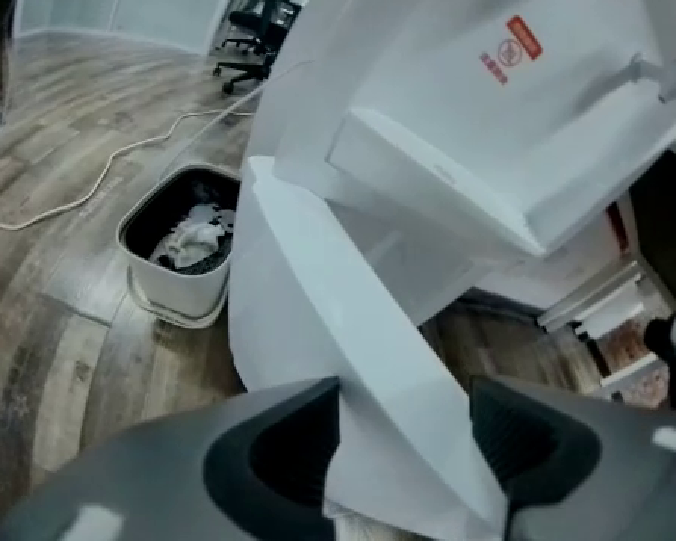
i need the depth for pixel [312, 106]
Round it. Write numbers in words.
Four inches

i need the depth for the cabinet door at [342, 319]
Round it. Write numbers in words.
Four inches

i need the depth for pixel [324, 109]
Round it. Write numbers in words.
Four inches

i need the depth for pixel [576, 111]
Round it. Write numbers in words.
Four inches

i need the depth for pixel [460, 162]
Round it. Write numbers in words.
Six inches

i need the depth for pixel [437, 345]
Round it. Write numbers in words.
Twenty-six inches

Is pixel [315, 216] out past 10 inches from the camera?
No

